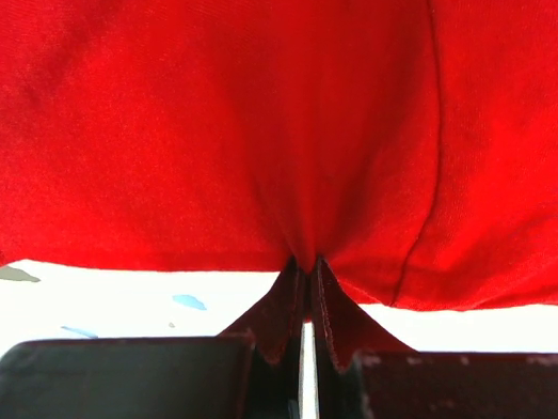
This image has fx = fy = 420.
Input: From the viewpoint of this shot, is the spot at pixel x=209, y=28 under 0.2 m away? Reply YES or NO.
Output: YES.
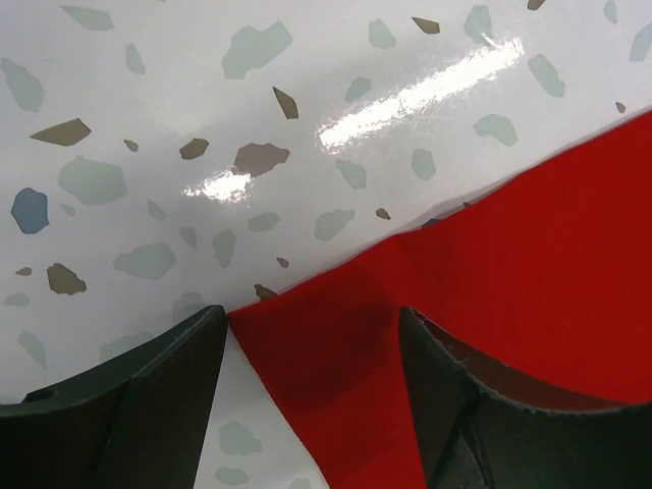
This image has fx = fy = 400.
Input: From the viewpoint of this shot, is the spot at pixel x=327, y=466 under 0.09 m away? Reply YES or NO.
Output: NO.
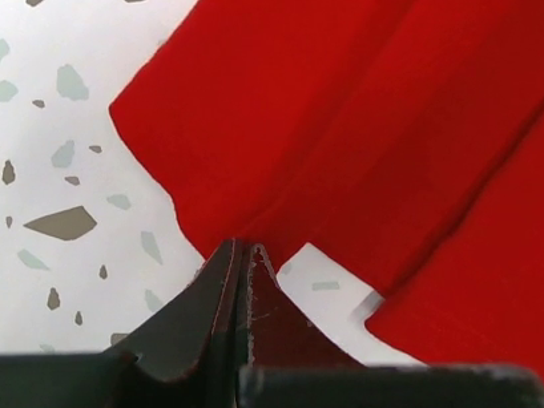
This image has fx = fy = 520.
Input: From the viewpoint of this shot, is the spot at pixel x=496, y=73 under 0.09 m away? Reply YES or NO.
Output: NO.
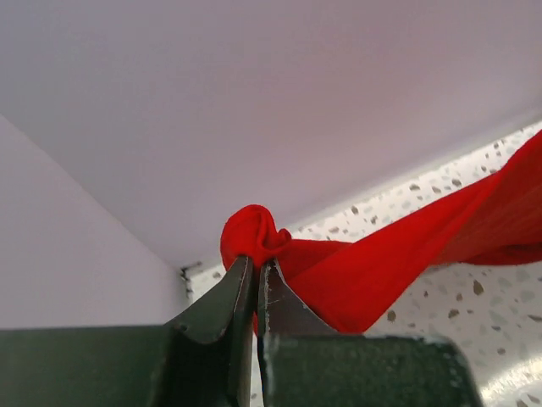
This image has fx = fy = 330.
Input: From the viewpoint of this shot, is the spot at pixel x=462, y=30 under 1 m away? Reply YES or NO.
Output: YES.
